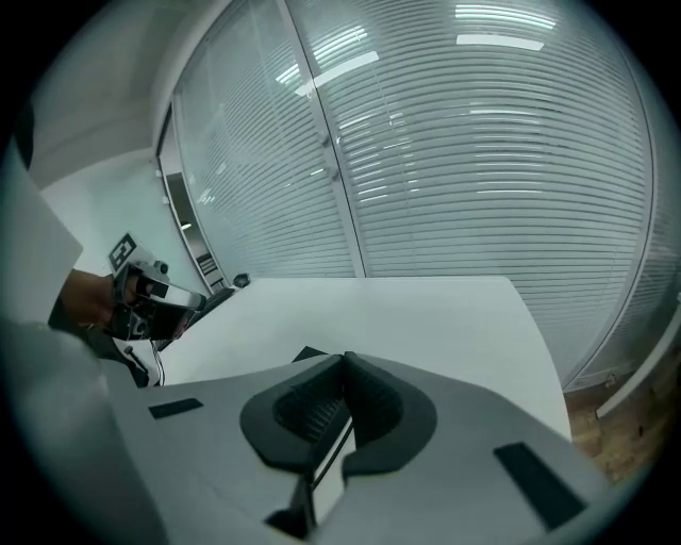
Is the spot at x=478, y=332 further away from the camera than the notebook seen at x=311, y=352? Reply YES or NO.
NO

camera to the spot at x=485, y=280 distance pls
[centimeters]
Approx. 32.3cm

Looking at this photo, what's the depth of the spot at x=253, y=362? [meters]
Approx. 0.308m

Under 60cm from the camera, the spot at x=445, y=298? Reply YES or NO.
YES

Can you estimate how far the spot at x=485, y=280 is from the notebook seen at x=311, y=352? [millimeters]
Approx. 448mm

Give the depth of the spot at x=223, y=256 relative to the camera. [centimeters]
Approx. 99.1cm

